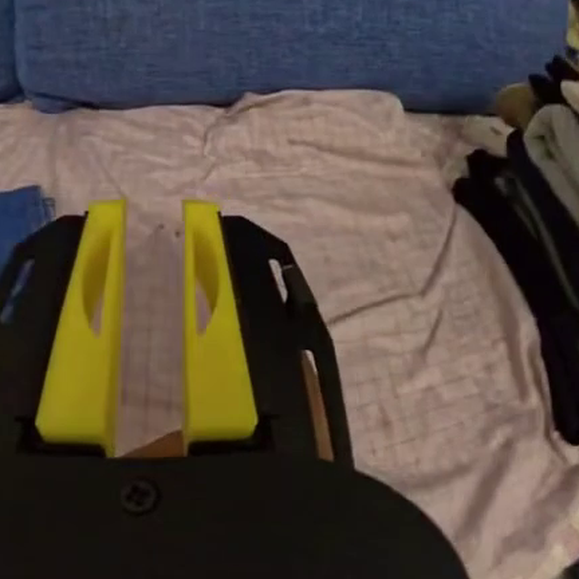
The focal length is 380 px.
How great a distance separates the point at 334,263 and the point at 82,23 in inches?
22.21

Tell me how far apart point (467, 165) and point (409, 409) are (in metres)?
0.523

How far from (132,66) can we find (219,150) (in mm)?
216

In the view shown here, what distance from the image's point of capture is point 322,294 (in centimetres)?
49.9

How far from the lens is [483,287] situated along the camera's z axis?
554 millimetres

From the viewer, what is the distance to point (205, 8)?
0.495m

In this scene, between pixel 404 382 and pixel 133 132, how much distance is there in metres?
0.585

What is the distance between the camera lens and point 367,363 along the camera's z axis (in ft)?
1.509

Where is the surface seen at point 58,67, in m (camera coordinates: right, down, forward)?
(-0.394, -0.390, 0.498)

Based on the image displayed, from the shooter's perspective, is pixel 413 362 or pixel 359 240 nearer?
pixel 413 362

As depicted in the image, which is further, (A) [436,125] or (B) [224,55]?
(A) [436,125]

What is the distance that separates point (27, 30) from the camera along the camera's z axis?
1.477ft

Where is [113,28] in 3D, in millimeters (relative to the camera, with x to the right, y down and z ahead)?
(-269, -427, 470)

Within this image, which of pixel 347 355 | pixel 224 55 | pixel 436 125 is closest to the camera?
pixel 347 355

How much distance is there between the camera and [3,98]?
0.563 metres

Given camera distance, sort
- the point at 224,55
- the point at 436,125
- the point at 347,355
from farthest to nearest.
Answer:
the point at 436,125, the point at 224,55, the point at 347,355

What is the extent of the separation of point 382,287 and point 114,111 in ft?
1.863

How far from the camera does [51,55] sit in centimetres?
47.9

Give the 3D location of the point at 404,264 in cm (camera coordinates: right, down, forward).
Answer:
(16.8, -3.1, 55.4)

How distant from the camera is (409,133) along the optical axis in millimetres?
646

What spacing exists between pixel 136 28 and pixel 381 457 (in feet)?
2.293

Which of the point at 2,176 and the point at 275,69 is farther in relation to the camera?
the point at 275,69

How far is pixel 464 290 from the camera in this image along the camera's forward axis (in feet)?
1.800
